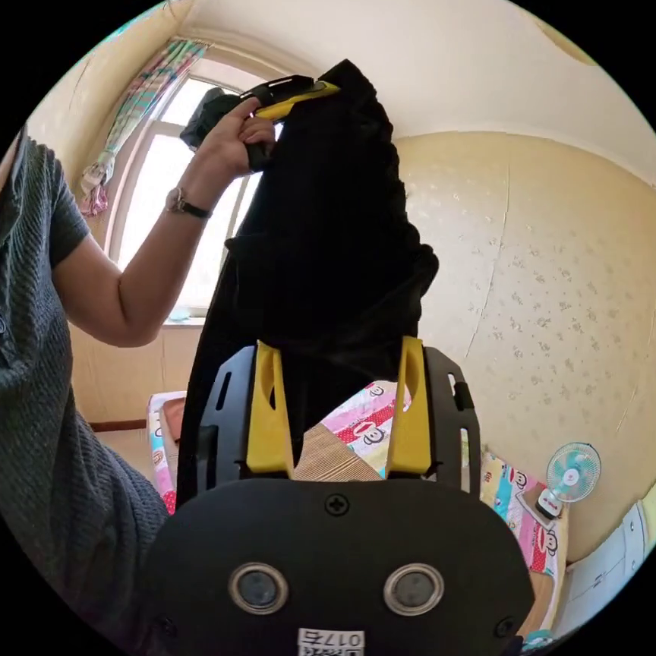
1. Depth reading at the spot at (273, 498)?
0.043m
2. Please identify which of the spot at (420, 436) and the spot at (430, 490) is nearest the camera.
The spot at (430, 490)
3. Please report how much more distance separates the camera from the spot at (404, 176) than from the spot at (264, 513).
1.667m
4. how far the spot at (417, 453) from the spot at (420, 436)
0.007m
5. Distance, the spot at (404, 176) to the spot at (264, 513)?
2.395m
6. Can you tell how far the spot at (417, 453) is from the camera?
0.059m
